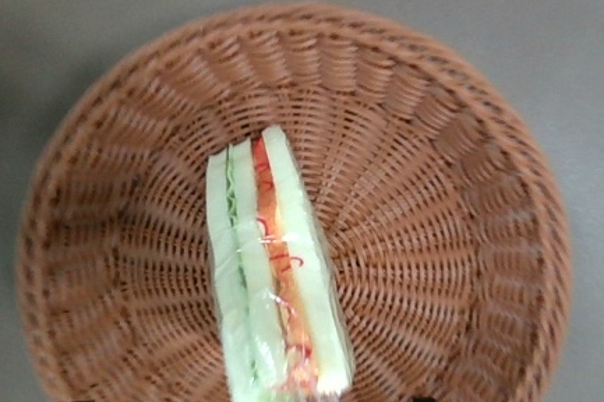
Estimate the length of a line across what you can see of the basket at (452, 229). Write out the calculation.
Actual size: about 29.3 cm
Edges: (18, 263), (569, 263)
Size in the image = 569 - 18 = 551 px
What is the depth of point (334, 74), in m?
0.306
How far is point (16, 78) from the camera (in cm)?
32.7
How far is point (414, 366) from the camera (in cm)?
33.6
